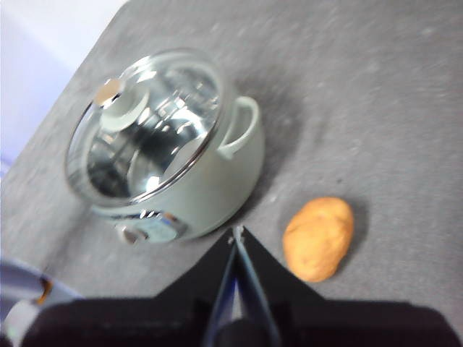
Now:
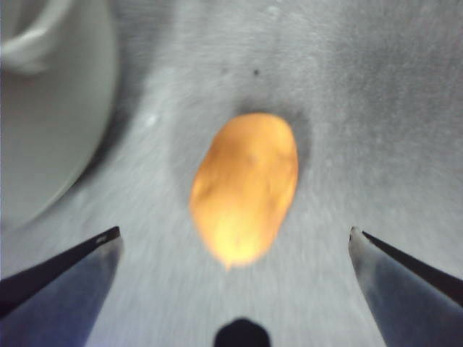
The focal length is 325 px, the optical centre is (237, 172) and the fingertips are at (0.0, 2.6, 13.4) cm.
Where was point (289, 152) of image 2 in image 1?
[344, 218]
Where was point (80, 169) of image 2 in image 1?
[227, 217]
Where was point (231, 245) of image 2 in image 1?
[301, 263]
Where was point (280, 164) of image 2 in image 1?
[336, 222]
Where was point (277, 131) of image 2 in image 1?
[338, 205]
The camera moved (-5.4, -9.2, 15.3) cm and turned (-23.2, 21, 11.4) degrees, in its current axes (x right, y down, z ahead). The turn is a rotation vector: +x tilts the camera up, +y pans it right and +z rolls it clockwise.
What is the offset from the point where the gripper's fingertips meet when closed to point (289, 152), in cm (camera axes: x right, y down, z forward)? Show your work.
In image 1: (344, 218)
Lens distortion: small
Corrected for the turn = (344, 218) rotated by (23.2, -21, -11.4) degrees = (215, 74)
Parallax in y = 74 - 152 = -78 px
Pixels from centre = 74 - 172 = -98 px
Depth = (focal length · move down - pixels from centre · move ahead) / parallax = (325 · (-9.2) - (-98) · 15.3) / (-78) = (-2990 - (-1499.4)) / (-78) = -1490.6 / (-78) = 19.1 cm
Right of the camera = (x - centre x) · depth / focal length = (289 - 237) · 19.1 / 325 = 3.1 cm
Down from the camera = (y - centre y) · depth / focal length = (152 - 172) · 19.1 / 325 = -1.2 cm
Offset = (right, down, depth) - fingertips = (3.1, -1.2, 19.1) - (0.0, 2.6, 13.4) = (3.1, -3.8, 5.7) cm
Between the fingers? no
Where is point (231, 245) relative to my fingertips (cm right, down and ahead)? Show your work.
In image 1: (301, 263)
Lens distortion: small
Corrected for the turn = (301, 263) rotated by (23.2, -21, -11.4) degrees = (183, 126)
Parallax in y = 126 - 245 = -119 px
Pixels from centre = 126 - 172 = -46 px
Depth = (focal length · move down - pixels from centre · move ahead) / parallax = (325 · (-9.2) - (-46) · 15.3) / (-119) = (-2990 - (-703.8)) / (-119) = -2286.2 / (-119) = 19.2 cm
Right of the camera = (x - centre x) · depth / focal length = (231 - 237) · 19.2 / 325 = -0.4 cm
Down from the camera = (y - centre y) · depth / focal length = (245 - 172) · 19.2 / 325 = 4.3 cm
Offset = (right, down, depth) - fingertips = (-0.4, 4.3, 19.2) - (0.0, 2.6, 13.4) = (-0.4, 1.7, 5.8) cm
Between the fingers? no
